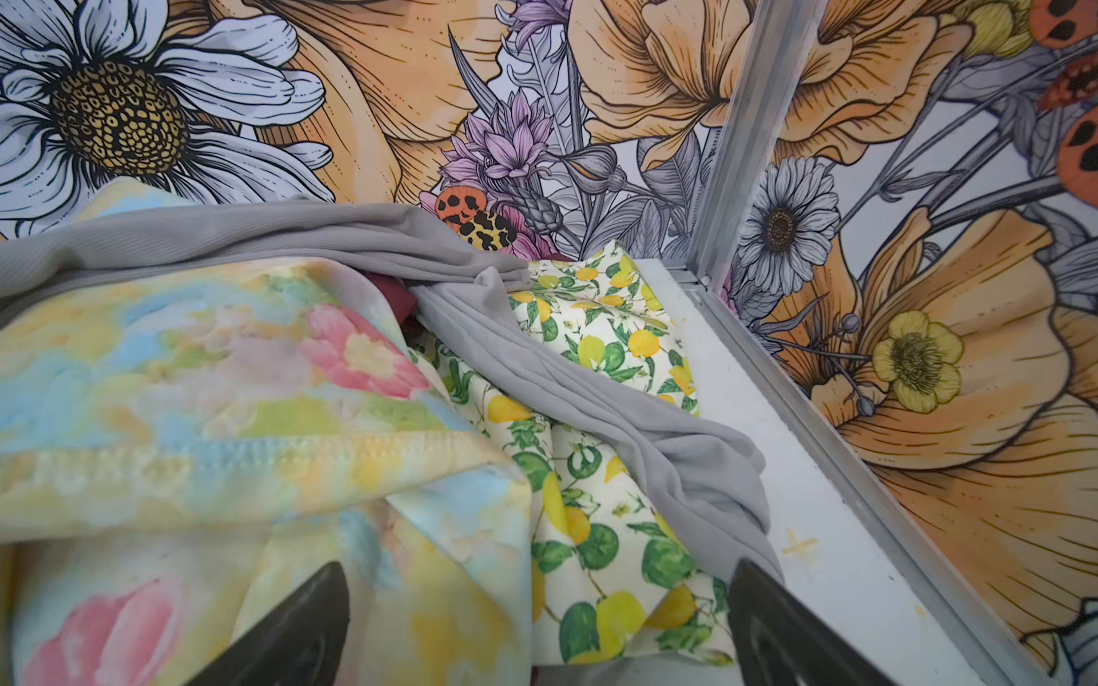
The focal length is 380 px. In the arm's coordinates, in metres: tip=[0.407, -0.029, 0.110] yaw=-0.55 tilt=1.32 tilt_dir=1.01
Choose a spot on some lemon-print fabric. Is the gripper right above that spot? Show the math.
Lemon-print fabric: at (627, 598)
Going straight down, the gripper lands at: (532, 623)
Offset right in the picture ≈ 0.034 m
Offset up in the picture ≈ 0.014 m
Picture right, in the arm's axes = (cos(yaw), sin(yaw)) = (cos(-0.55), sin(-0.55)) = (0.853, -0.523)
Picture up, in the arm's axes = (-sin(yaw), cos(yaw)) = (0.523, 0.853)
Move = offset right × picture right + offset up × picture up = 0.034 × (0.853, -0.523) + 0.014 × (0.523, 0.853) = (0.036, -0.006) m
Goal = tip + move = (0.407, -0.029) + (0.036, -0.006) = (0.443, -0.035) m
Length of the move = √(0.036² + (-0.006)²) = 0.036 m
Lined up (within 0.02 m)? 0.036 ≥ 0.02, so no
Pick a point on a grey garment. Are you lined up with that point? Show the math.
Grey garment: at (692, 461)
Going straight down, the gripper lands at: (532, 623)
Offset right in the picture ≈ 0.077 m
Offset up in the picture ≈ 0.071 m
Picture right, in the arm's axes = (cos(yaw), sin(yaw)) = (cos(-0.55), sin(-0.55)) = (0.853, -0.523)
Picture up, in the arm's axes = (-sin(yaw), cos(yaw)) = (0.523, 0.853)
Move = offset right × picture right + offset up × picture up = 0.077 × (0.853, -0.523) + 0.071 × (0.523, 0.853) = (0.103, 0.020) m
Goal = tip + move = (0.407, -0.029) + (0.103, 0.020) = (0.510, -0.009) m
Length of the move = √(0.103² + 0.020²) = 0.105 m
Lined up (within 0.02 m)? 0.105 ≥ 0.02, so no
